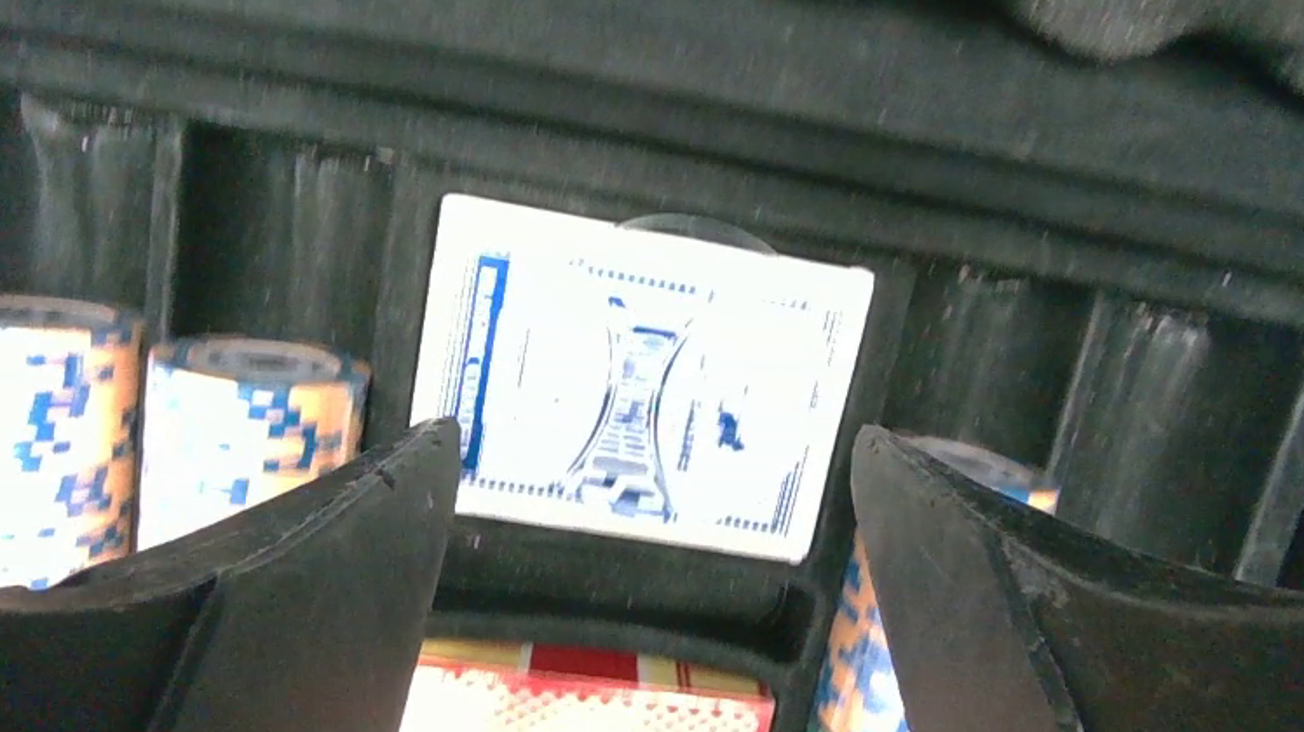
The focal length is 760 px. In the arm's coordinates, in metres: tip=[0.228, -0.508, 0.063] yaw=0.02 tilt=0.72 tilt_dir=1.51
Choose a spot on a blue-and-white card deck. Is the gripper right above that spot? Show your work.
Blue-and-white card deck: pixel (638, 359)
Going straight down, the gripper lands at: (649, 425)
Offset right in the image ≈ -0.002 m
Offset up in the image ≈ 0.014 m
Image right, in the arm's axes = (cos(yaw), sin(yaw)) = (cos(0.02), sin(0.02)) = (1.000, 0.020)
Image up, in the arm's axes = (-sin(yaw), cos(yaw)) = (-0.020, 1.000)
Move = offset right × image right + offset up × image up = -0.002 × (1.000, 0.020) + 0.014 × (-0.020, 1.000) = (-0.002, 0.014) m
Goal = tip + move = (0.228, -0.508) + (-0.002, 0.014) = (0.226, -0.494) m
Distance to move = √((-0.002)² + 0.014²) = 0.014 m
Lined up (within 0.02 m)? 0.014 < 0.02, so yes
